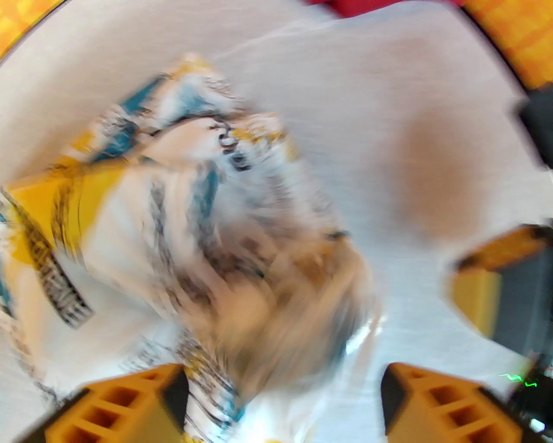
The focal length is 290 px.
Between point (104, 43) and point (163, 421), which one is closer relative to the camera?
point (163, 421)

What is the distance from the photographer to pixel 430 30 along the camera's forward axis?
0.708ft

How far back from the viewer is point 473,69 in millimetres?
221

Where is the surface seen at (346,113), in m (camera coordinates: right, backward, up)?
(0.053, -0.200, 0.088)

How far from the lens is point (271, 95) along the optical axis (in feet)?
0.633

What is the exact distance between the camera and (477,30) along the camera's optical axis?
228mm

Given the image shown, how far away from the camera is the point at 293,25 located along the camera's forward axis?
197 millimetres

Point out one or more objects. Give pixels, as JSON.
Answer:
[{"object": "printed shirt", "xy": [173, 224]}]

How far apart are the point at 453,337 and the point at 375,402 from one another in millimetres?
90

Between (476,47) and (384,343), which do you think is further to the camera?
(476,47)

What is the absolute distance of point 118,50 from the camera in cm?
17.8

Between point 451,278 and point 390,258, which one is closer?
point 451,278

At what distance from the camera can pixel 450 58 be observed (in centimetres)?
21.7

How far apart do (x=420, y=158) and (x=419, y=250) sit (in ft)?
0.240

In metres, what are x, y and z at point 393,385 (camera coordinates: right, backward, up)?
(0.036, -0.073, -0.047)

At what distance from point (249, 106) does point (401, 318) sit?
19.3 cm

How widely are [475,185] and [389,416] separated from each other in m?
0.226

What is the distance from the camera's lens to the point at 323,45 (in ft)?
0.655
